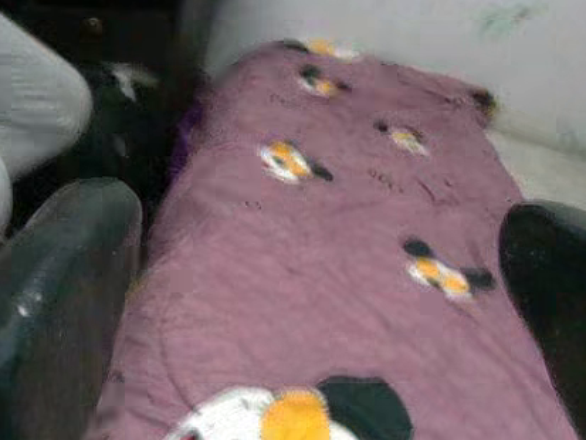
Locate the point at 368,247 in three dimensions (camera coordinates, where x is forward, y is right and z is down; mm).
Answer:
(824, 106, 39)

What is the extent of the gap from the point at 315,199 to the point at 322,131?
0.25 metres

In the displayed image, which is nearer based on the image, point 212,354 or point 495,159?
point 212,354

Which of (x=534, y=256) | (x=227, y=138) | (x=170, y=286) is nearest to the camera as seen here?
(x=534, y=256)

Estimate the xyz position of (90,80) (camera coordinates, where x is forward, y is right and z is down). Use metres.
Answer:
(1.092, -0.390, -0.268)

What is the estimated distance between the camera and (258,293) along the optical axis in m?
0.68

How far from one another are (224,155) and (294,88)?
1.196 ft

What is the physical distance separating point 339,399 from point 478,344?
0.23m

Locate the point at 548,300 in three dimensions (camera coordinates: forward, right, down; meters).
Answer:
(0.090, 0.039, 0.012)

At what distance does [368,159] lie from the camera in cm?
106.4

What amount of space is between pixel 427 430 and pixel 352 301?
0.19 metres

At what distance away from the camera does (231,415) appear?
52.3 cm

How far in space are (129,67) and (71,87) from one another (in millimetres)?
321

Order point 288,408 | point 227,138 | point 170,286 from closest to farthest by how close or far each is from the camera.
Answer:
1. point 288,408
2. point 170,286
3. point 227,138

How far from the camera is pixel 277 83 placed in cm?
123.8

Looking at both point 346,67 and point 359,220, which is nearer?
point 359,220

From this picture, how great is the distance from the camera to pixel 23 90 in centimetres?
78.2

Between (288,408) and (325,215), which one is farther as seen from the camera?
(325,215)

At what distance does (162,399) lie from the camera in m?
0.52

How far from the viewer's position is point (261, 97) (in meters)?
1.17

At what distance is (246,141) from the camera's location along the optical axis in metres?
0.99

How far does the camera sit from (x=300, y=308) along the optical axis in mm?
674

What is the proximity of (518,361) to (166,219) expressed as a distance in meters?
0.50
